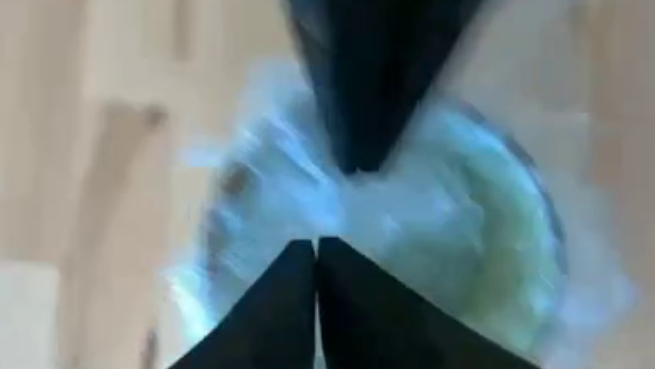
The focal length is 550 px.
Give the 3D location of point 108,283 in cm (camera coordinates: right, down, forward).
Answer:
(-9.2, 4.2, 22.2)

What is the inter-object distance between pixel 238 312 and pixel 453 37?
0.221 feet

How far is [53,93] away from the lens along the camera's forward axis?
222 mm

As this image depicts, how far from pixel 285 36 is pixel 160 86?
0.189 ft

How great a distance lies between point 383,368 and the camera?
6.8 cm

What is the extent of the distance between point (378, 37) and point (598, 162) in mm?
178

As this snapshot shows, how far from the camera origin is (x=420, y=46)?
0.10 meters

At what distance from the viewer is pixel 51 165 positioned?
0.22m

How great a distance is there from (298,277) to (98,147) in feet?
0.56

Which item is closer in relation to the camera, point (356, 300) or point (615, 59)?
point (356, 300)

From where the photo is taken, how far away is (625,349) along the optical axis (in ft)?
0.81

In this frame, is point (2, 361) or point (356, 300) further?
point (2, 361)

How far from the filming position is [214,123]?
230mm

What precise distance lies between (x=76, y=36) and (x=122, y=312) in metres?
0.12

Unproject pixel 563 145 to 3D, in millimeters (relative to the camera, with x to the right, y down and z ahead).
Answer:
(100, -17, 244)

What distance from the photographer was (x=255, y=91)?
0.761 feet

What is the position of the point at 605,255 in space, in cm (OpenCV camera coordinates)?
(11.8, 3.0, 24.7)

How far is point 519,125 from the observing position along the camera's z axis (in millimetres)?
242

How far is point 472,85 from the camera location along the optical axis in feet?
0.79

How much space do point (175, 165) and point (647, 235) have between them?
204 mm
